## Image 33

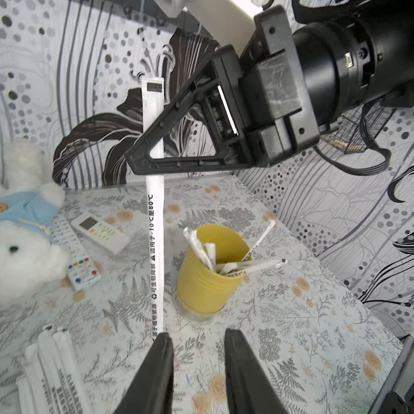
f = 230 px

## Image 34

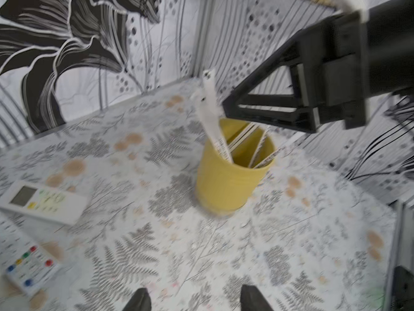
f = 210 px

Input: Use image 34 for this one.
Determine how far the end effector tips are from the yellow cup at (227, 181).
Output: Approximately 24.1 centimetres.
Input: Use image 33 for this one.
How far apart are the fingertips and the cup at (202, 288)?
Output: The cup at (202, 288) is 28.9 centimetres away.
